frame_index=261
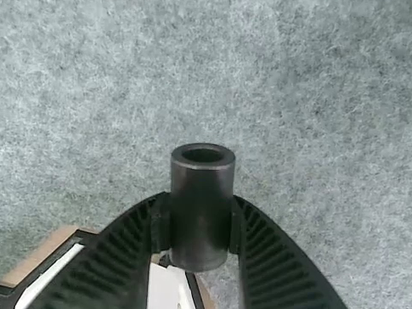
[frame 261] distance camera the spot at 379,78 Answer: approx. 7.7 in
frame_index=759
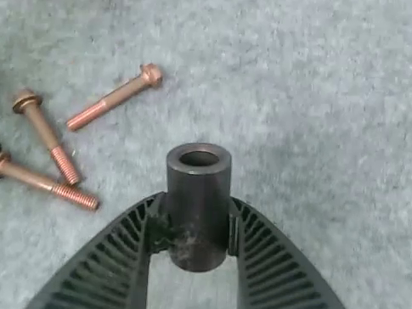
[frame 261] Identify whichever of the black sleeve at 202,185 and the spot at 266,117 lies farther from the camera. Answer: the spot at 266,117
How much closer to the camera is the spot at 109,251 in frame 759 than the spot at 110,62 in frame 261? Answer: 3.6 in
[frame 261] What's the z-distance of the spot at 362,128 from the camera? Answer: approx. 8.1 in
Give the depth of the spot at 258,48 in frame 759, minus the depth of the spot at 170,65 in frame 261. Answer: 4.7 in
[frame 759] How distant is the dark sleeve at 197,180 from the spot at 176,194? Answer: approx. 0.4 in
